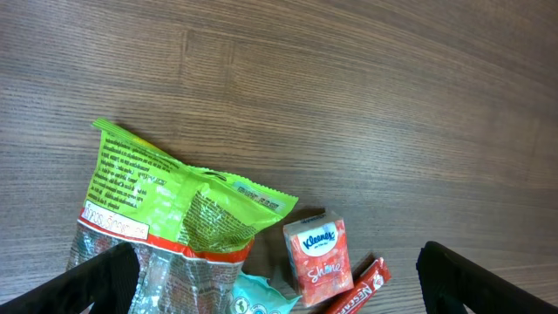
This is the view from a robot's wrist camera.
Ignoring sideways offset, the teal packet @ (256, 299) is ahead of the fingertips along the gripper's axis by 8.5 cm.
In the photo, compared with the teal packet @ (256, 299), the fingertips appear higher.
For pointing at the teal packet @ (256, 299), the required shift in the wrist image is down.
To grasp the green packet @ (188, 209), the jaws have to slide left.
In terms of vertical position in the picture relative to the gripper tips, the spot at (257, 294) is further down.
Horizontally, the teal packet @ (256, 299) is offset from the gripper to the left.
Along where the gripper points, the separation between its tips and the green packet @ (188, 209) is 8.0 cm.
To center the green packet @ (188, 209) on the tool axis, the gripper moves 5.9 cm left and 4.0 cm down.
